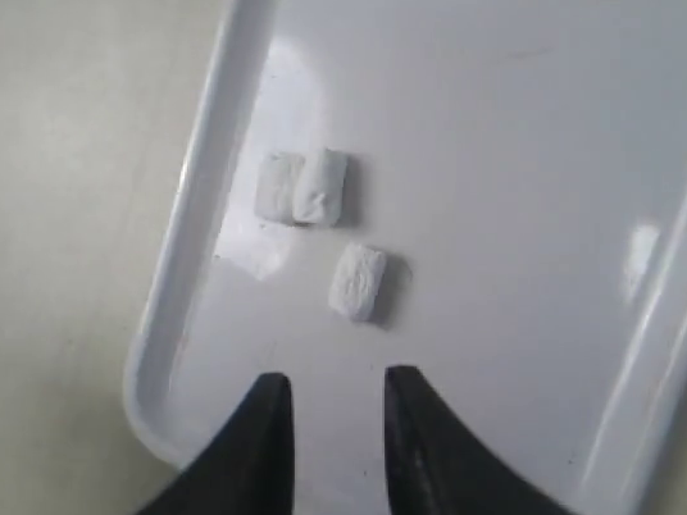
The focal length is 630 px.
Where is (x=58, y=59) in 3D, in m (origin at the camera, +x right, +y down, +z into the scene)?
(-0.132, -0.092, 0.291)

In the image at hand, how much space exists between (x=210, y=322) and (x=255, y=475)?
0.191m

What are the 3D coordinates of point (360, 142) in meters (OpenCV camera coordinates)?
(0.007, -0.045, 0.246)

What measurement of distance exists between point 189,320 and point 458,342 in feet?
0.373

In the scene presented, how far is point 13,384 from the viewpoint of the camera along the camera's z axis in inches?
11.86

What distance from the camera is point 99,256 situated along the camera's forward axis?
287mm

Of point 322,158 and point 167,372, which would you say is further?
point 167,372

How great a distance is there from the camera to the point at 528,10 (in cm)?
22.6

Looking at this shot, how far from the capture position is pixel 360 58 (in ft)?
0.806

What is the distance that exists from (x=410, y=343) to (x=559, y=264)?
0.202 ft

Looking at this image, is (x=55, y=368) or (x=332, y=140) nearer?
(x=332, y=140)

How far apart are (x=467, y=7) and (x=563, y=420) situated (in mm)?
153

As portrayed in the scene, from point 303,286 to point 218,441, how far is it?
165mm

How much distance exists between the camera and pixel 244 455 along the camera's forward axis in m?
0.086

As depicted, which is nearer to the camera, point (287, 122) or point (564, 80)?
point (564, 80)

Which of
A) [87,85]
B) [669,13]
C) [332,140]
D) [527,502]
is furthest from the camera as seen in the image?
[87,85]

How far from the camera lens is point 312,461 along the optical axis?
9.98 inches

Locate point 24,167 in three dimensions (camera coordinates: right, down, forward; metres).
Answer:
(-0.151, -0.043, 0.299)

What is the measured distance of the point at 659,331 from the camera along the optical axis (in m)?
0.214

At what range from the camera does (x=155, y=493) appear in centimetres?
27.6

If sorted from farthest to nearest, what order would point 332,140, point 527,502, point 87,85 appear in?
point 87,85 → point 332,140 → point 527,502

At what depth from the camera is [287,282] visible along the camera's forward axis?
10.10 inches

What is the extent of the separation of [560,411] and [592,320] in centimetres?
3.4
